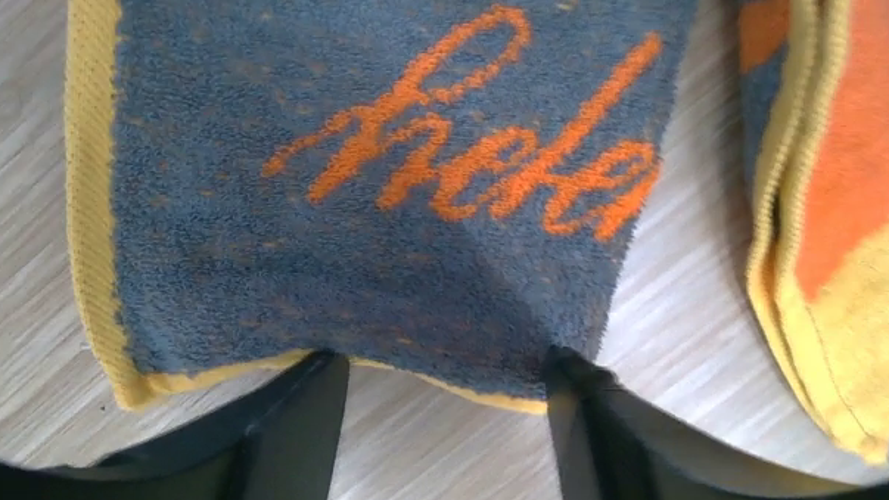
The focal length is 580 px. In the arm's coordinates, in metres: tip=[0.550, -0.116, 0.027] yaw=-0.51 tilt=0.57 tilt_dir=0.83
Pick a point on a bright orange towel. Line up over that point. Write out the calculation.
Bright orange towel: at (861, 134)
Going straight down, the gripper lands at: (440, 350)
Gap right in the picture ≈ 0.112 m
Gap up in the picture ≈ 0.056 m
Picture right, in the arm's axes = (cos(yaw), sin(yaw)) = (cos(-0.51), sin(-0.51)) = (0.873, -0.488)
Picture up, in the arm's axes = (-sin(yaw), cos(yaw)) = (0.488, 0.873)
Move = gap right × picture right + gap up × picture up = 0.112 × (0.873, -0.488) + 0.056 × (0.488, 0.873) = (0.125, -0.006) m
Target = tip + move = (0.550, -0.116) + (0.125, -0.006) = (0.675, -0.122) m
Distance to move = √(0.125² + (-0.006)²) = 0.125 m
Already lined up (within 0.02 m)? 0.125 ≥ 0.02, so no
